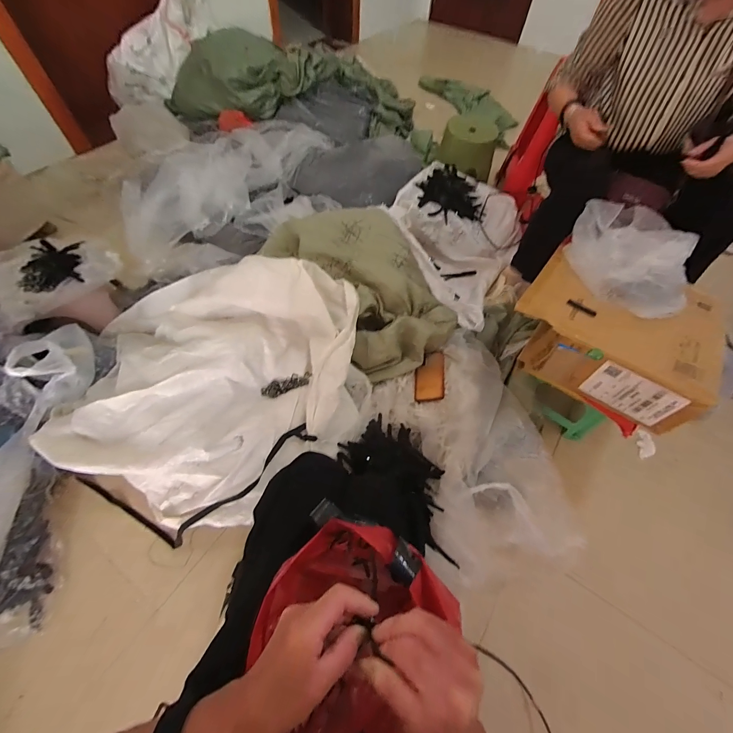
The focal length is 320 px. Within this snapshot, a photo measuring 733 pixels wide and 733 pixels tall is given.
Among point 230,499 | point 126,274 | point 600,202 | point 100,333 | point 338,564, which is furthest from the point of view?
point 126,274

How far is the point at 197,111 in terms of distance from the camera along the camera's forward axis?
163.9 cm

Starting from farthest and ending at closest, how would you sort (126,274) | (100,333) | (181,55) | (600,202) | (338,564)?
(181,55)
(126,274)
(100,333)
(600,202)
(338,564)

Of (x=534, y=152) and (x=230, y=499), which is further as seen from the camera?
(x=534, y=152)

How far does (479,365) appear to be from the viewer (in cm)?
84.8

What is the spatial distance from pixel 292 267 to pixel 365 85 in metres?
1.39

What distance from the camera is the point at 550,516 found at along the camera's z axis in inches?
28.23

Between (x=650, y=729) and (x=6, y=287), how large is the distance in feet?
6.04

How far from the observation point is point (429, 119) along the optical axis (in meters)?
1.95

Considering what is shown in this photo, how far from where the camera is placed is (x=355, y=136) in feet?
5.03

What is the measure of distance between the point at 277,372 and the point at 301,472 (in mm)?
375

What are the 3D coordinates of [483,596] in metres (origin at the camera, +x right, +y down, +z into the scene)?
(0.251, 0.494, 0.684)

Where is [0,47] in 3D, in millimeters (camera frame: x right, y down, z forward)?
(-1440, -1255, 1254)

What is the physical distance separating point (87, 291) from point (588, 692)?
5.449ft

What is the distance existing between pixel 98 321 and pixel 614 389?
1.40 metres

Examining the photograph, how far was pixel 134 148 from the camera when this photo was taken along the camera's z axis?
1.27 meters

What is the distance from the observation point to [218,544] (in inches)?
29.67

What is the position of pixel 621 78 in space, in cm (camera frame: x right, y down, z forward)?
(67.9, -76.7, 85.0)

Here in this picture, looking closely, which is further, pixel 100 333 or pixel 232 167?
pixel 232 167

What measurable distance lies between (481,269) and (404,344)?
1.938 ft

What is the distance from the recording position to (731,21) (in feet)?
2.36

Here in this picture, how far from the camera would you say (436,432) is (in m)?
0.80

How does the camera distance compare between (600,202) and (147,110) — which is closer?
(600,202)
